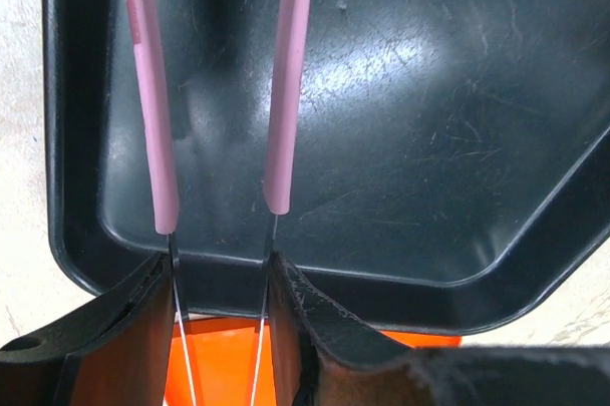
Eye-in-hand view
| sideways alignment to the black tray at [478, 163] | 4 inches to the right |
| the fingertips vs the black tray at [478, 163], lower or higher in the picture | lower |
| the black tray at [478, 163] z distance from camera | 8 inches |
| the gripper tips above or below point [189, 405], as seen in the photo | above |
